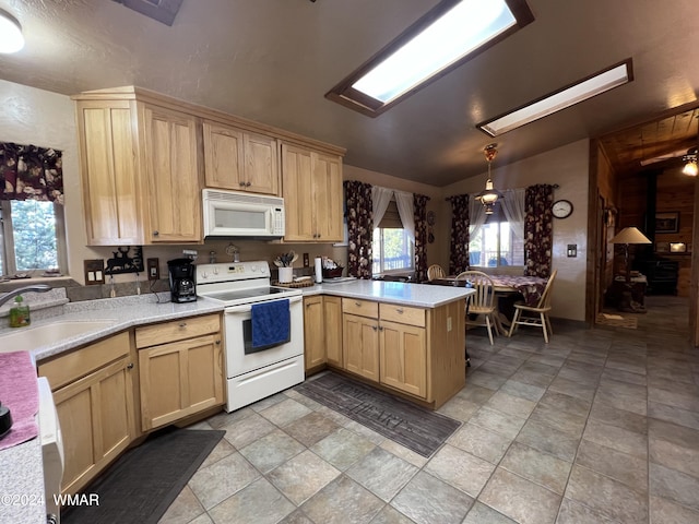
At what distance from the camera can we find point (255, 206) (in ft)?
8.59

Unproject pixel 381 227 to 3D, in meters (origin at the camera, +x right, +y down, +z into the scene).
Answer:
(0.50, -0.54, 4.66)

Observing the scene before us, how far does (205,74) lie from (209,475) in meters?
2.47

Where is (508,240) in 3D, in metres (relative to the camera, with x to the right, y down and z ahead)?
(2.73, -0.37, 5.11)

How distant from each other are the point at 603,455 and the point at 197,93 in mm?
3555

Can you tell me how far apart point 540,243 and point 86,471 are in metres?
5.50

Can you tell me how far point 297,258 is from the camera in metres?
3.36

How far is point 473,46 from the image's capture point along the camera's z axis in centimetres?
216

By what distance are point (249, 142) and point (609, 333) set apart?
16.9ft

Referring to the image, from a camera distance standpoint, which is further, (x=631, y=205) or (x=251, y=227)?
(x=631, y=205)

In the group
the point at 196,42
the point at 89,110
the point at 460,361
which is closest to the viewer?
the point at 196,42

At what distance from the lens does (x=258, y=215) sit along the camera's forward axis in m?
2.66

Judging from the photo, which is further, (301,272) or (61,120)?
(301,272)

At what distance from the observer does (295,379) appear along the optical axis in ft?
8.79

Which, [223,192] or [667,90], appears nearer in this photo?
[223,192]

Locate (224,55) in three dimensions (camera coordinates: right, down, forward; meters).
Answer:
(-0.77, -1.28, 1.84)

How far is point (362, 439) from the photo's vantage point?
1.97 m

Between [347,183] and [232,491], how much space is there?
329 centimetres

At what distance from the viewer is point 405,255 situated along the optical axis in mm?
5137

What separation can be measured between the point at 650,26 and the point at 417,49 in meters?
1.71

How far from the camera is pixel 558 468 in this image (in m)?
1.69

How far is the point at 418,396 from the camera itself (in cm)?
227

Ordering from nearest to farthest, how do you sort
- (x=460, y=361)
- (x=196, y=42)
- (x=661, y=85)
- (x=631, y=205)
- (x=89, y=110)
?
(x=196, y=42) → (x=89, y=110) → (x=460, y=361) → (x=661, y=85) → (x=631, y=205)
